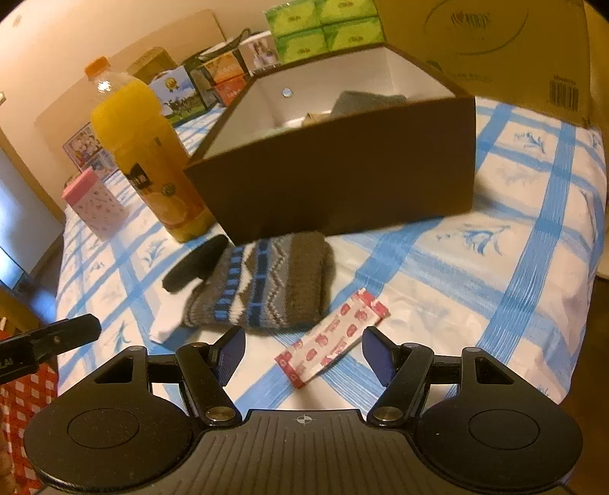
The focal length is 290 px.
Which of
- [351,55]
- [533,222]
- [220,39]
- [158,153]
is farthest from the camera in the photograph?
[220,39]

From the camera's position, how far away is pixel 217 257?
281 millimetres

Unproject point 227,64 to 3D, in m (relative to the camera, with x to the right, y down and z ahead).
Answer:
(-0.233, -0.591, 0.683)

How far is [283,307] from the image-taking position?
0.721 ft

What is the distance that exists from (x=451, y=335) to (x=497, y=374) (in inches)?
4.45

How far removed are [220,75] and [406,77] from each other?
63.7 cm

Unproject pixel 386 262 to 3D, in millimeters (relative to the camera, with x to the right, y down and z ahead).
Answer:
(69, 0, 234)

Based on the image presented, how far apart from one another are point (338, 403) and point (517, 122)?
446 millimetres

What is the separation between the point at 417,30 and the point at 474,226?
41.8cm

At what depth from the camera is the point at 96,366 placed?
0.267m

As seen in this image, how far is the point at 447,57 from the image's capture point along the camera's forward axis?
366mm

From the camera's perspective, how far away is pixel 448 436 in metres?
0.049

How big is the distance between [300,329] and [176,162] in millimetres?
241

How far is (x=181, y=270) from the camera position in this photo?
10.91 inches

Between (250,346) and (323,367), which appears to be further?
(250,346)

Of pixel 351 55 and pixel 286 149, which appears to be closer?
pixel 286 149

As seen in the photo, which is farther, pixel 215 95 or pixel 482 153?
pixel 215 95

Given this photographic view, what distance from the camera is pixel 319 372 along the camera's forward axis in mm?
196

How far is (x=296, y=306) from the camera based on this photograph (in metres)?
0.217

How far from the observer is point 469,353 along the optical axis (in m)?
0.087

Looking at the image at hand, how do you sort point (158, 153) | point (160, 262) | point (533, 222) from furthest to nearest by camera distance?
point (160, 262)
point (158, 153)
point (533, 222)

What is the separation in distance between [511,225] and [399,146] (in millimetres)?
128

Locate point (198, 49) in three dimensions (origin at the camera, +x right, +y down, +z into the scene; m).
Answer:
(-0.692, -1.382, 1.373)
